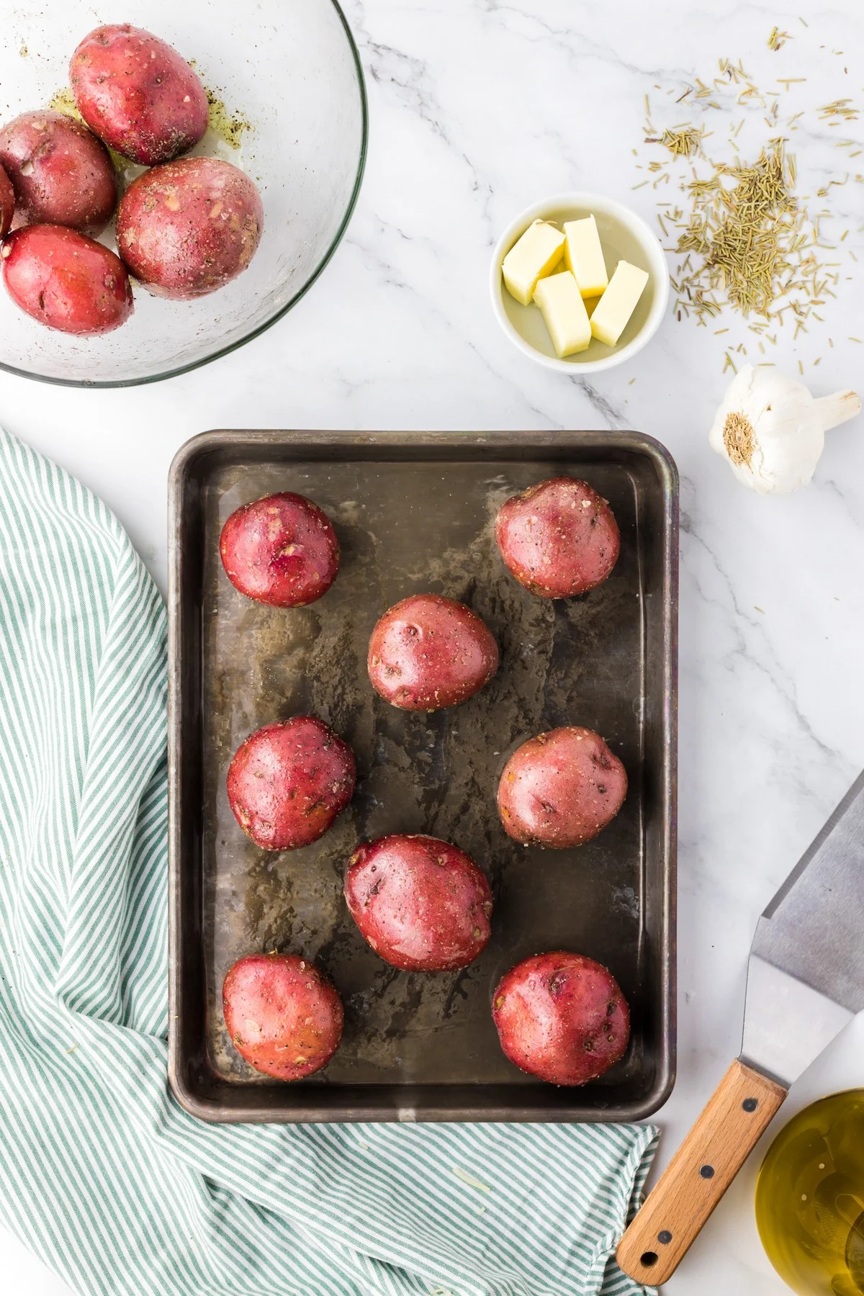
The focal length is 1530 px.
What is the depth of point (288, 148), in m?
0.721
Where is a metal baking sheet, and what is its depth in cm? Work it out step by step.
Location: (419, 764)
Endpoints: (419, 1116), (424, 437)
Size in the image = sqrt((424 - 419)^2 + (1116 - 437)^2) = 679 px
Physical size ≈ 33.0 cm
Depth = focal length * physical size / size in the image = 1530 * 33.0 / 679 = 74.4 cm
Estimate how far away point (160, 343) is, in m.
0.723
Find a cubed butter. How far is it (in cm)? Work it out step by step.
Location: (564, 312)
Endpoints: (552, 275), (575, 351)
Size in the image = sqrt((575 - 552)^2 + (351 - 275)^2) = 79 px
Physical size ≈ 3.9 cm
Depth = focal length * physical size / size in the image = 1530 * 3.9 / 79 = 75.5 cm
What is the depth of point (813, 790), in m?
0.775
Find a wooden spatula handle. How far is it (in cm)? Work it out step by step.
Location: (698, 1176)
Endpoints: (633, 1276), (760, 1075)
Size in the image = sqrt((760 - 633)^2 + (1276 - 1075)^2) = 238 px
Physical size ≈ 11.2 cm
Depth = focal length * physical size / size in the image = 1530 * 11.2 / 238 = 72.0 cm
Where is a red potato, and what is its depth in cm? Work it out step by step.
Location: (189, 227)
Endpoints: (126, 263), (254, 187)
Size in the image = sqrt((254 - 126)^2 + (263 - 187)^2) = 149 px
Physical size ≈ 6.7 cm
Depth = focal length * physical size / size in the image = 1530 * 6.7 / 149 = 68.8 cm
